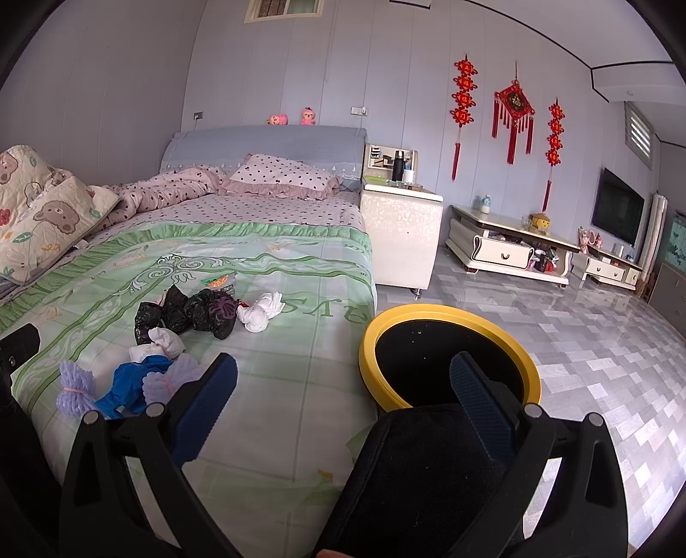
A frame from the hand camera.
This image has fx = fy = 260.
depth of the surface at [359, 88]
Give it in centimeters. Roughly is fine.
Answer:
202
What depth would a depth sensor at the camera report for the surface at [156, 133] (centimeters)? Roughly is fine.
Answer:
181
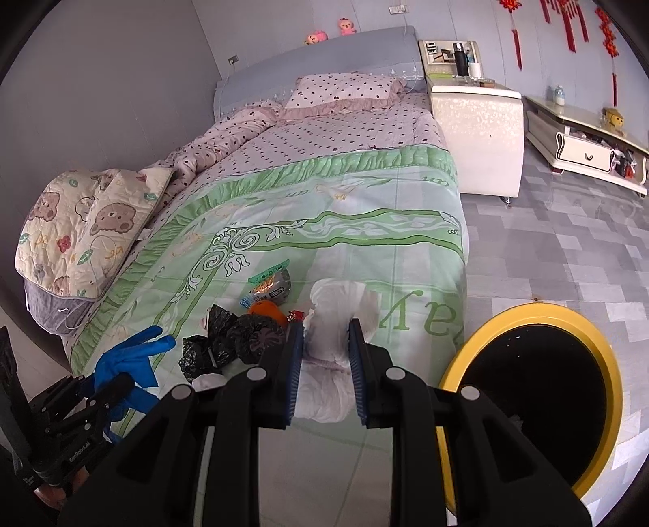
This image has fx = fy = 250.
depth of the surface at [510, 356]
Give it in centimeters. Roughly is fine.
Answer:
25
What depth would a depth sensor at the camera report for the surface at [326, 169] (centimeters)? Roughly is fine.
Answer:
71
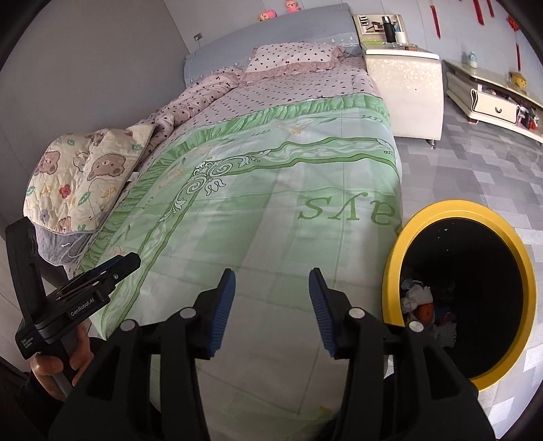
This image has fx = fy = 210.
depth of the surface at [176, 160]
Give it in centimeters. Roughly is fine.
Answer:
78
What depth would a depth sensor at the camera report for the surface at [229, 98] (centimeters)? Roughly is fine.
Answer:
127
